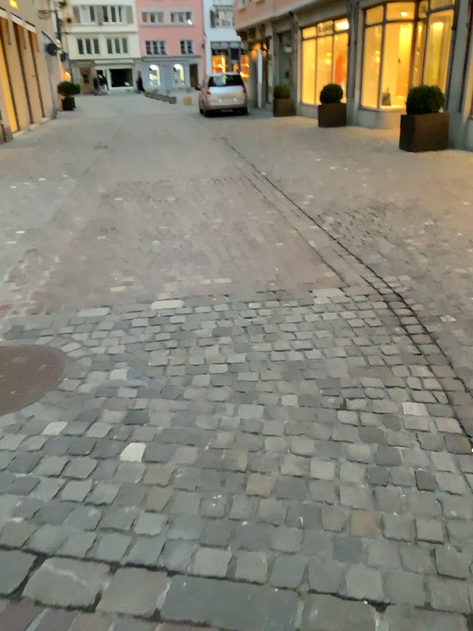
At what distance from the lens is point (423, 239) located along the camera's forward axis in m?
4.51

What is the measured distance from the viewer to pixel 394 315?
3182 mm

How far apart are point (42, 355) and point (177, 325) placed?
0.77 meters

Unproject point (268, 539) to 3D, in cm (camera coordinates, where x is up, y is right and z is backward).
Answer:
(-71, 10, -162)

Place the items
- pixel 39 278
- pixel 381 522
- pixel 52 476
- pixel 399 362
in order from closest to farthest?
pixel 381 522, pixel 52 476, pixel 399 362, pixel 39 278

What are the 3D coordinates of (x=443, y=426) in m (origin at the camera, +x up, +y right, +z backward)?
(-0.48, 0.85, -2.13)

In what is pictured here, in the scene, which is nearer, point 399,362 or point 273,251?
point 399,362

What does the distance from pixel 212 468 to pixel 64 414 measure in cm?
77

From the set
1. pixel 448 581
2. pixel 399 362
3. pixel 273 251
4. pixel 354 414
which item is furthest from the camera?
pixel 273 251

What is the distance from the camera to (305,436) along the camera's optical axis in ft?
6.88

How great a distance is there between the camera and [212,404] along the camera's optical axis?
2.33m

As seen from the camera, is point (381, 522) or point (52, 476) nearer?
point (381, 522)

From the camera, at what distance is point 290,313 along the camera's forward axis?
3242 millimetres

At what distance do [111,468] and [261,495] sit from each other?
0.57m

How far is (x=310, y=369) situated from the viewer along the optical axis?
2.60m

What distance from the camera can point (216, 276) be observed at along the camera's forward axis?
394 centimetres

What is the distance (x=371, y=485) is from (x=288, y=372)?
0.84 meters

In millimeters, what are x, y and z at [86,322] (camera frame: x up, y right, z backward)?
(-88, -923, -3236)

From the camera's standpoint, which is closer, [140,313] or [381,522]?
[381,522]

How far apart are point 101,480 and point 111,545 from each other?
0.31 m

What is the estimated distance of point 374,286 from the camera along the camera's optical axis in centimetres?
367

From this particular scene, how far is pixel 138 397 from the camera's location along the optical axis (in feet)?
7.89

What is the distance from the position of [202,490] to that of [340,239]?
129 inches
